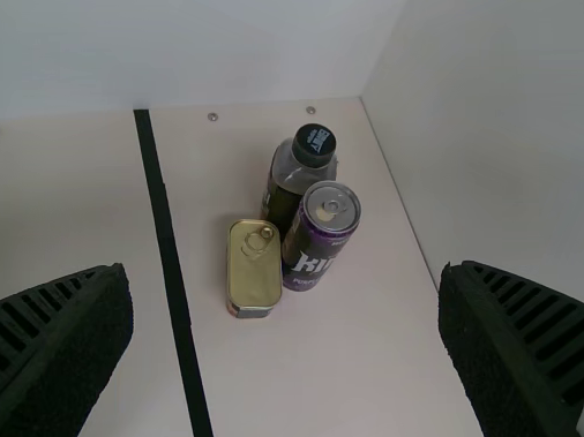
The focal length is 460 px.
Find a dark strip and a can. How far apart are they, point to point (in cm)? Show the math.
Dark strip: at (157, 189), depth ≈ 54.1 cm
Can: at (329, 215), depth ≈ 40.8 cm
Offset across the image ≈ 20.6 cm
Depth offset = 54.1 - 40.8 = 13.3 cm
Distance = √(offset across the image² + depth offset²) = √(20.6² + 13.3²) = 24.5 cm
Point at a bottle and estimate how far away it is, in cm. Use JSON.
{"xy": [302, 160], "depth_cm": 42.5}
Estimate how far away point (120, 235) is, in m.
0.505
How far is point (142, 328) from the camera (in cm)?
46.9
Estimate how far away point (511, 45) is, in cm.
41.3
